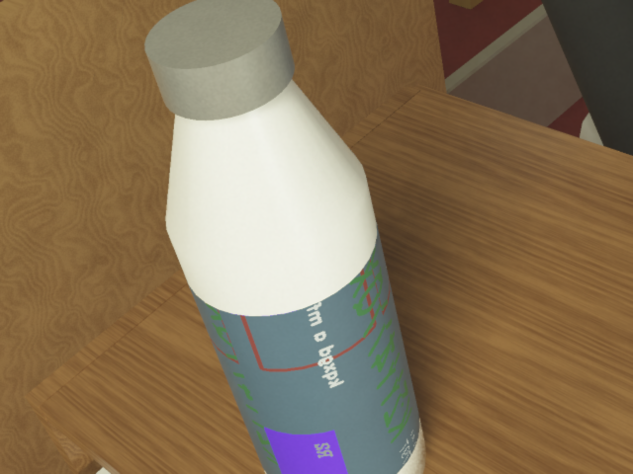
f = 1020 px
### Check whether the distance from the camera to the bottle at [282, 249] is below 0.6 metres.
yep

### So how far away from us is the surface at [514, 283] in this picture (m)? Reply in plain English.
The surface at [514, 283] sits 0.359 metres from the camera.

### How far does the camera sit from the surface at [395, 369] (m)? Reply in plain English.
Along the camera's viewing axis, the surface at [395, 369] is 0.274 metres out.

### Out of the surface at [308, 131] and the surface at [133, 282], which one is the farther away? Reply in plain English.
From the camera's viewpoint, the farther of the surface at [308, 131] and the surface at [133, 282] is the surface at [133, 282].

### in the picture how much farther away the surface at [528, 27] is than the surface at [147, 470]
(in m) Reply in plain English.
Behind the surface at [147, 470], at a greater camera distance, sits the surface at [528, 27], by 1.481 metres.

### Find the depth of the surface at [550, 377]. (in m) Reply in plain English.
Measured from the camera, the surface at [550, 377] is 0.326 metres away.

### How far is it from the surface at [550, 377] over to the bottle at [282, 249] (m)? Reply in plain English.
The straight-line distance between the surface at [550, 377] and the bottle at [282, 249] is 0.134 metres.

